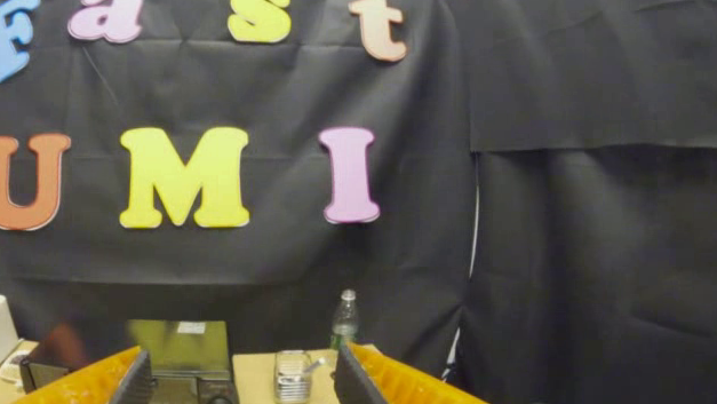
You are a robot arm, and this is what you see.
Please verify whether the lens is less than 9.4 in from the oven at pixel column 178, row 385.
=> no
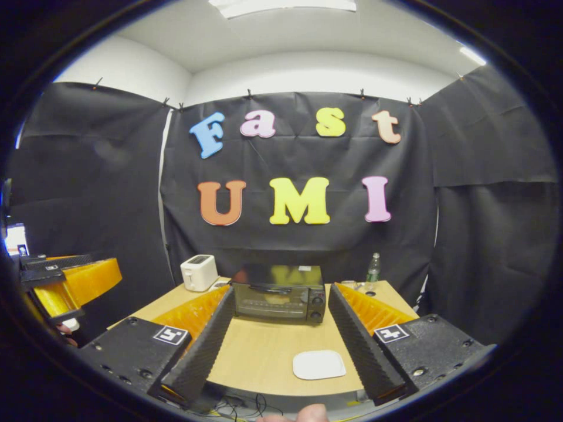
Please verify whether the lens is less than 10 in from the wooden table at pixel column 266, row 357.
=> no
